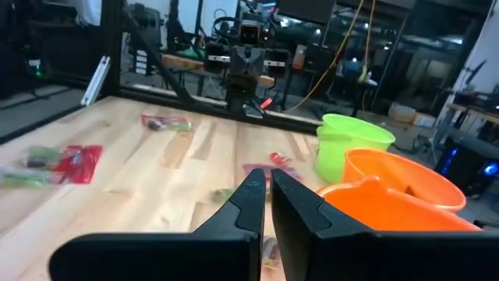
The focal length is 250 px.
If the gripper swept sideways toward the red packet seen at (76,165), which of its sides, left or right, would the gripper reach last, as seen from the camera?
Left

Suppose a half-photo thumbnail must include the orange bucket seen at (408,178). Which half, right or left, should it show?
Right

